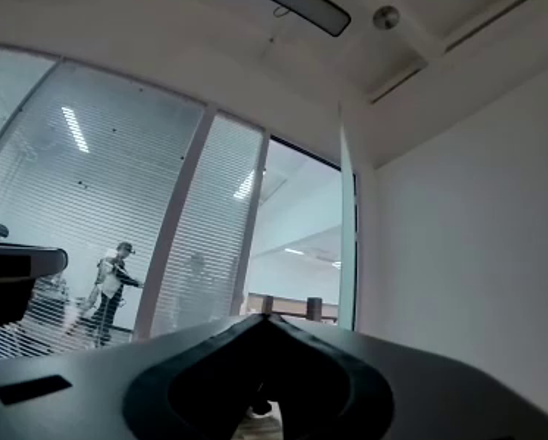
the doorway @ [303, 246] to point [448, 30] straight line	2.65 m
